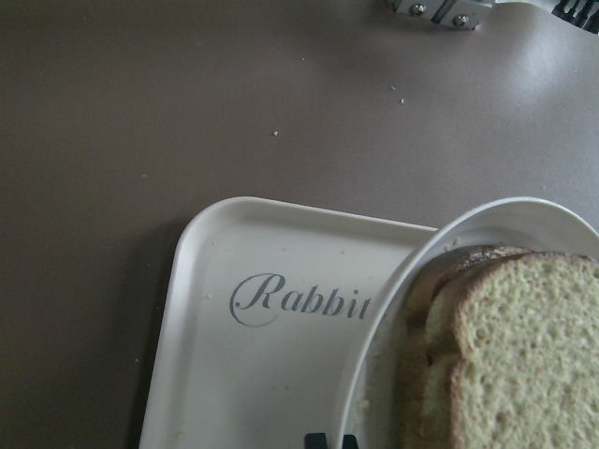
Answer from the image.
Is point column 225, row 169 more than 5 inches from where the picture was taken? True or false?

true

Could you check if point column 493, row 332 is closer to the camera than 7.6 inches? True or false?

true

which one closer to camera, point column 459, row 341 or point column 115, row 369? Tell me briefly.

Should be point column 459, row 341.

Depth of point column 38, row 287 from the viewer in inches? Tell me briefly.

7.7 inches.

Tell me the distance between point column 38, row 287 and point column 493, row 332. [inches] Tell me briefly.

Looks like 7.5 inches.

